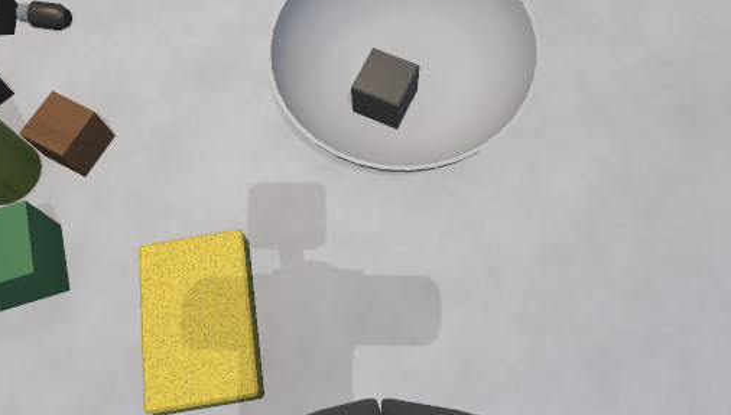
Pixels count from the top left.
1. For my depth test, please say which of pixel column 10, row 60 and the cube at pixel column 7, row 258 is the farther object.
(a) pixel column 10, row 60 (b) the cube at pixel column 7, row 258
a
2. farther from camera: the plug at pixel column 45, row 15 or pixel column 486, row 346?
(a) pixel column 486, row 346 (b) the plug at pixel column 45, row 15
b
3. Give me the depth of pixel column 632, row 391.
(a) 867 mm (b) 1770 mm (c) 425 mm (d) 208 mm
c
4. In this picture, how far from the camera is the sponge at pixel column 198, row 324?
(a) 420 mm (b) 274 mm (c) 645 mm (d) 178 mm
a
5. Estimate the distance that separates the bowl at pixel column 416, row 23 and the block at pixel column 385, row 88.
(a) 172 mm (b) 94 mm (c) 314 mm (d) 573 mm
b
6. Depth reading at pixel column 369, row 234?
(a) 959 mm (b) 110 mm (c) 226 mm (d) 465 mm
d
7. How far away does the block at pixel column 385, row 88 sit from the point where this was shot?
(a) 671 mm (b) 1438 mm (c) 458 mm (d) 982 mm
c
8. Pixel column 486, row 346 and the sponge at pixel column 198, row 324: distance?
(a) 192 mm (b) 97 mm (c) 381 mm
a
